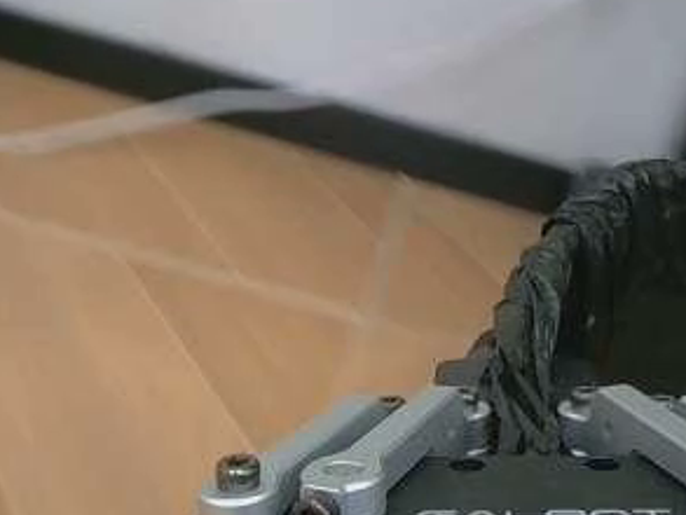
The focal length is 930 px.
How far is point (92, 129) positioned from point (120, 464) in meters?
0.395

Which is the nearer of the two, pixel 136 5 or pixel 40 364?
pixel 40 364

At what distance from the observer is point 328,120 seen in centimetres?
91.6

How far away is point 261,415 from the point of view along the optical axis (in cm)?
64.8

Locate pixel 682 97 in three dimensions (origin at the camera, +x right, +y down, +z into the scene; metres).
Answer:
(0.320, -0.151, 0.831)

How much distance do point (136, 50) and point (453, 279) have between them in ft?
1.269

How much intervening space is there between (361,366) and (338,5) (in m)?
0.352

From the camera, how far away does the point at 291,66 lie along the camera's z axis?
901 mm

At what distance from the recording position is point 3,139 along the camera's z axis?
84.9 cm

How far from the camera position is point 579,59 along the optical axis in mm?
834

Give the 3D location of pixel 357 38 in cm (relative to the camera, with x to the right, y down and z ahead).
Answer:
(1.3, -20.9, 87.0)

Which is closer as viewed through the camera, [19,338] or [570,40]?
[19,338]

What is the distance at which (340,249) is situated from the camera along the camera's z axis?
820mm

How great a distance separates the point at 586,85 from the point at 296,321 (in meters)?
0.357

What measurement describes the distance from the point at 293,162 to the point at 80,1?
25.8 cm

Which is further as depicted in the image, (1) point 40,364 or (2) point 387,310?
(2) point 387,310

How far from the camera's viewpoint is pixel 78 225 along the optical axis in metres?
0.774

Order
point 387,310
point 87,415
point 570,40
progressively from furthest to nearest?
point 570,40 > point 387,310 > point 87,415

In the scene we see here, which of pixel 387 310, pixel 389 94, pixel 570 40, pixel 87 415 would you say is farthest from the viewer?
pixel 389 94

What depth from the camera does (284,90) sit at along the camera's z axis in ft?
2.997

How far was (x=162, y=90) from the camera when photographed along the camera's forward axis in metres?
0.933

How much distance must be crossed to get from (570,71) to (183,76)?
14.84 inches

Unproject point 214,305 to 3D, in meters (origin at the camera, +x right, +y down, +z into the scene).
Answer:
(-0.096, 0.035, 0.729)
